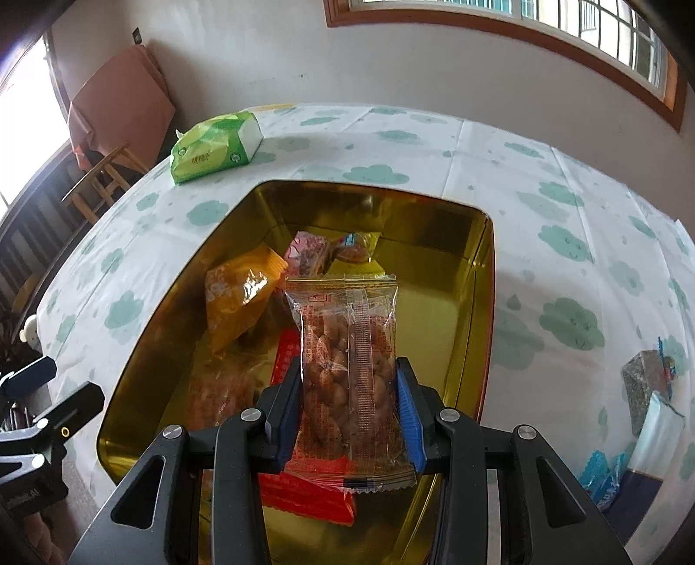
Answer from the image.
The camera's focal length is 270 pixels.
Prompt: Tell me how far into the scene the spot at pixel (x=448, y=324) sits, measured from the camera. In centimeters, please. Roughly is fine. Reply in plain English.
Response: From the lens, the spot at pixel (x=448, y=324) is about 16 cm away.

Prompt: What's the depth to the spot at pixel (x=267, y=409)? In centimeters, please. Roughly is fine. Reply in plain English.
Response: The spot at pixel (x=267, y=409) lies at roughly 8 cm from the camera.

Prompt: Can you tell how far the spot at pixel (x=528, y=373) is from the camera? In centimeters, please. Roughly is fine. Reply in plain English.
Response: The distance from the camera to the spot at pixel (x=528, y=373) is 14 cm.

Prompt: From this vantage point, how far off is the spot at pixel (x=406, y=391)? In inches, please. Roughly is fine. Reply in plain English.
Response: In this image, the depth of the spot at pixel (x=406, y=391) is roughly 4 in.

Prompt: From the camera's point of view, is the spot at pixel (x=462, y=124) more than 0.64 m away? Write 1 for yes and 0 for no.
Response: 0

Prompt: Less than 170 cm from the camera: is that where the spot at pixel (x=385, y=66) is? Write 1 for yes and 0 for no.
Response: 1

